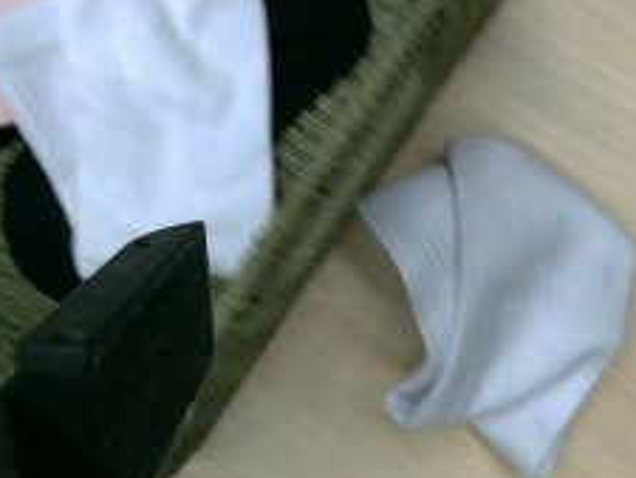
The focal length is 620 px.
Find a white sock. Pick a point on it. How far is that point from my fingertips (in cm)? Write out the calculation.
Where the fingertips would meet: at (434, 256), depth ≈ 11.2 cm
White sock: at (504, 306), depth ≈ 25.9 cm
Forward = object depth − fingertip depth = 25.9 − 11.2 = 14.7 cm
Right of the fingertips ≈ 4.1 cm
Down from the fingertips ≈ 3.0 cm
Total distance = √(forward² + right² + down²) = √(14.7² + 4.1² + 3.0²) = 15.6 cm
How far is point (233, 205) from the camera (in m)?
0.248
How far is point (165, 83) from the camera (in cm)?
24.8
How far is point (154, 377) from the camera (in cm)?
7.6
